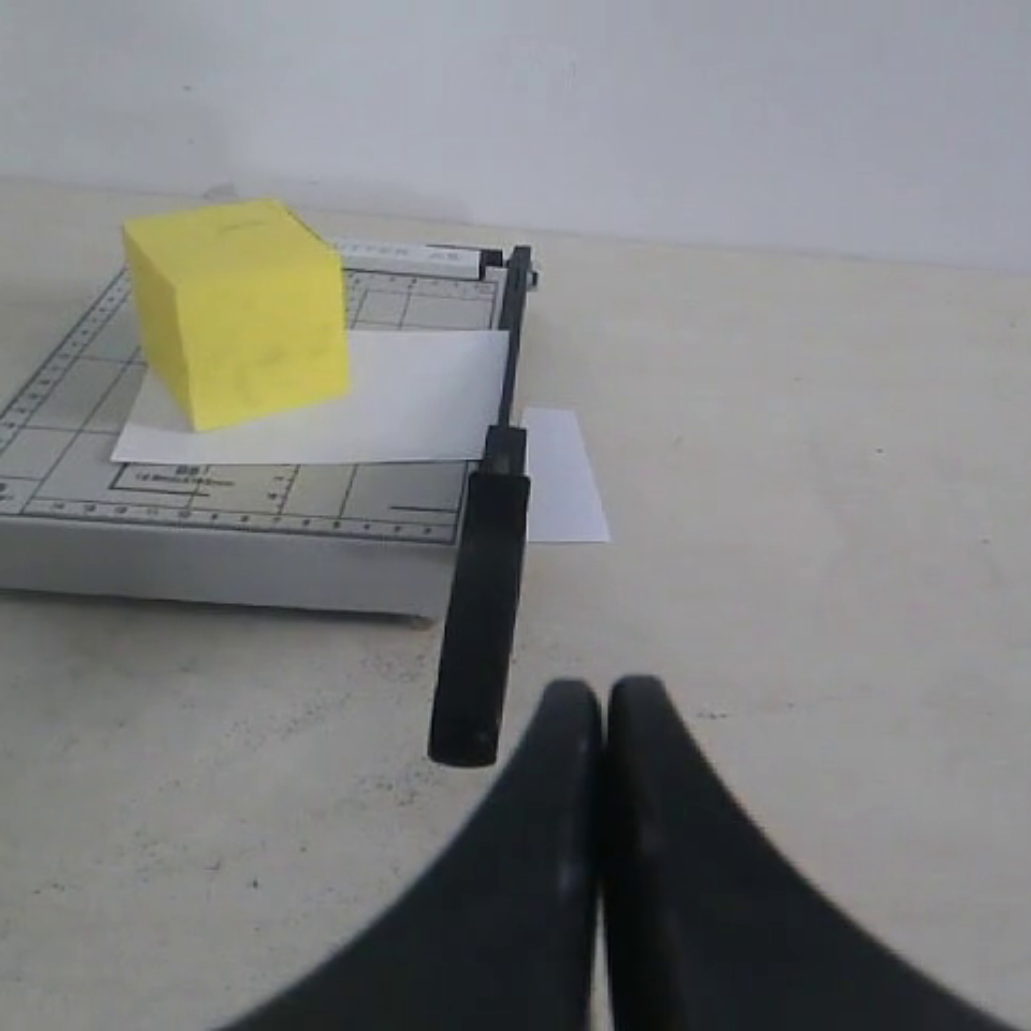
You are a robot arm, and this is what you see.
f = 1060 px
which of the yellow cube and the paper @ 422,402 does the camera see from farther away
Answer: The paper.
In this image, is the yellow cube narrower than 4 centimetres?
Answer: No.
